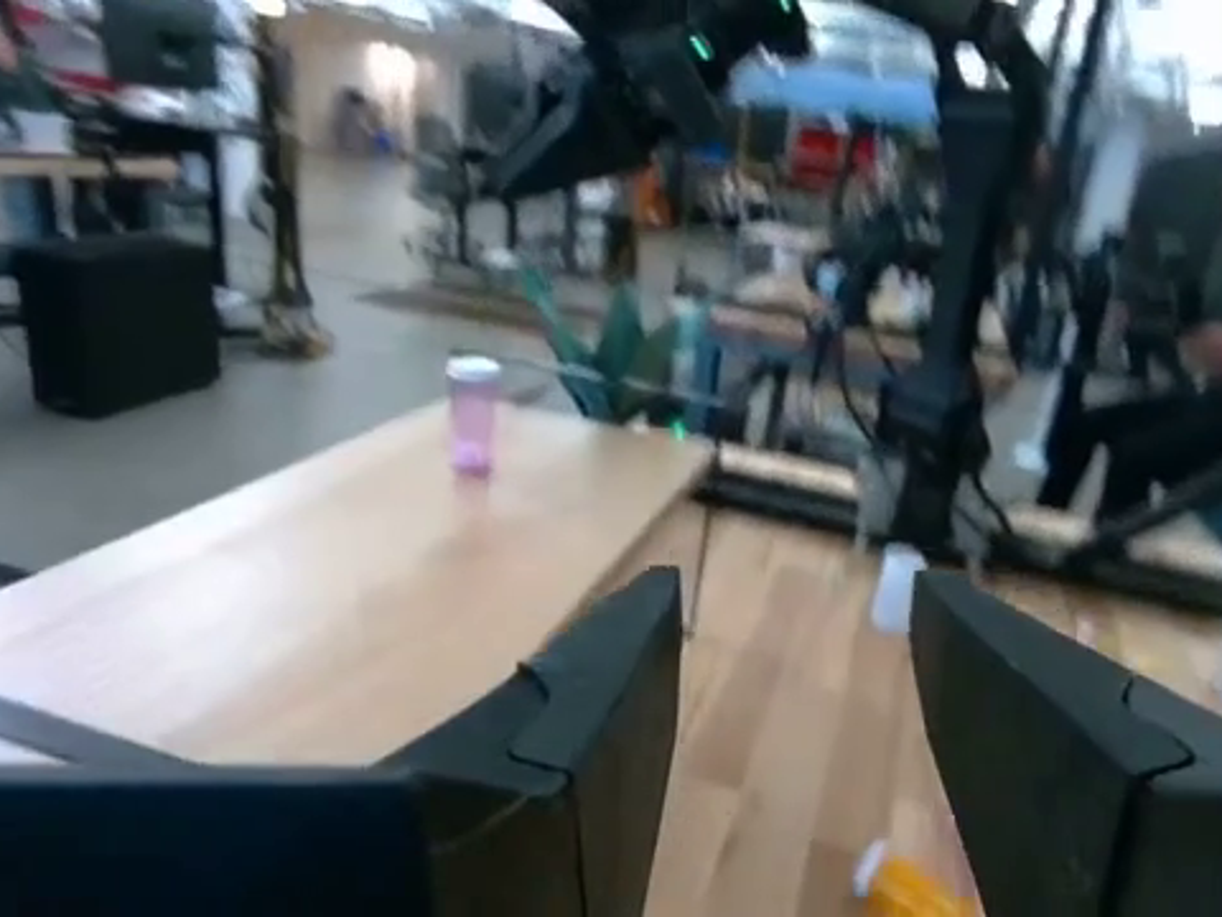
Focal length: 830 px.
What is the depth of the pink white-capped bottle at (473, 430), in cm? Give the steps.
Real span ≈ 6.4 cm
Opposite edges: (473, 357), (473, 475)
Apparent span = 475 - 357 = 118 px
Distance from the camera = focal length × real span / apparent span = 830 × 6.4 / 118 = 45.0 cm
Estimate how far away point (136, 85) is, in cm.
329.1
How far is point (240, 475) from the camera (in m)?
2.497
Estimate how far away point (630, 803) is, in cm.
7.1
